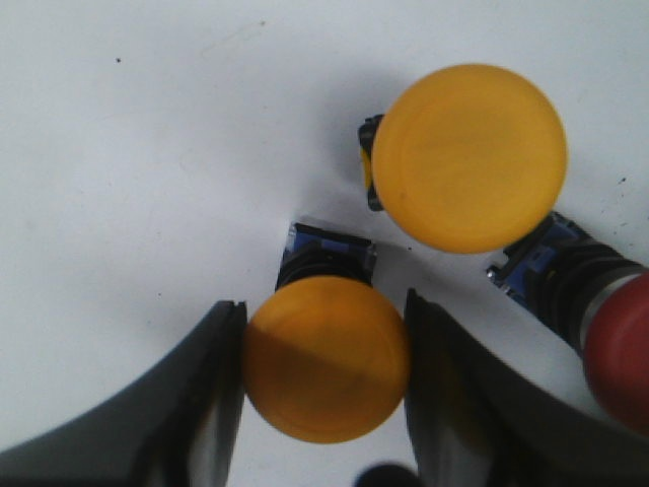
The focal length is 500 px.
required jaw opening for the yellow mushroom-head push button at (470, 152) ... 3.8 centimeters
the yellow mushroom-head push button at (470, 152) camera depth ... 9.9 centimeters
